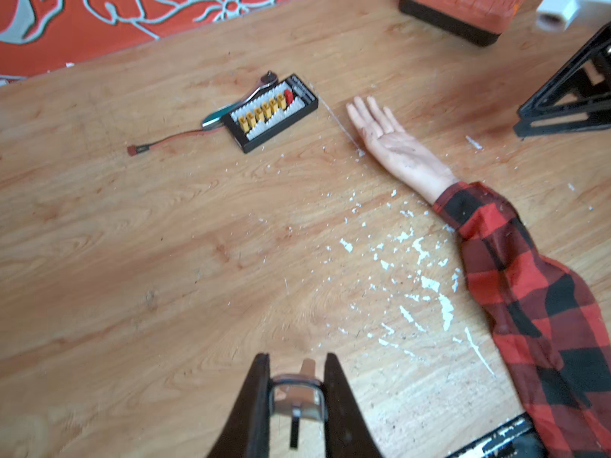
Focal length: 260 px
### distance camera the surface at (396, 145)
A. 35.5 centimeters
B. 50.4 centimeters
A.

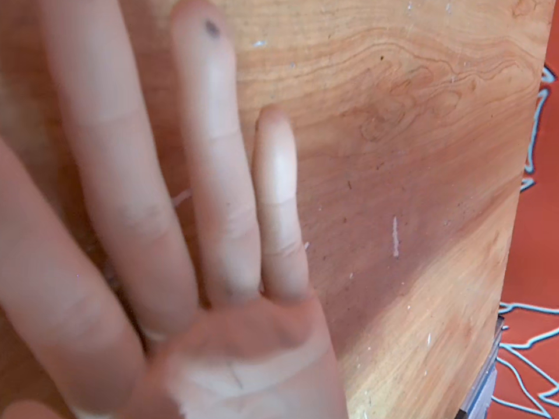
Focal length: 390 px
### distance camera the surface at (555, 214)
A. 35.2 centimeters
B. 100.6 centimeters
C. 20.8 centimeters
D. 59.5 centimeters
D.

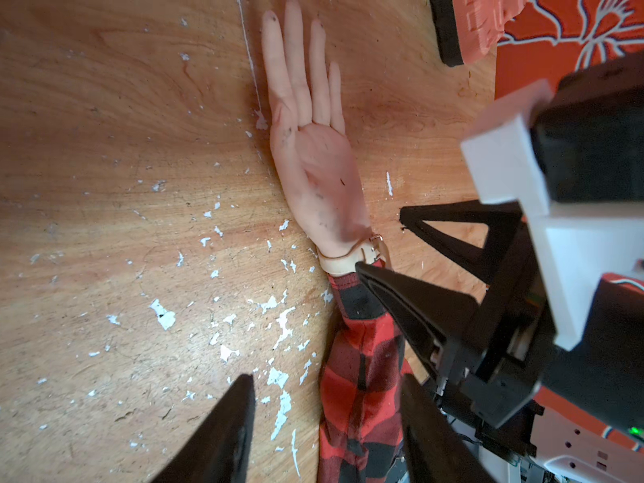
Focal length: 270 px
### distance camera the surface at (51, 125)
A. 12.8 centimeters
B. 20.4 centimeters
A.

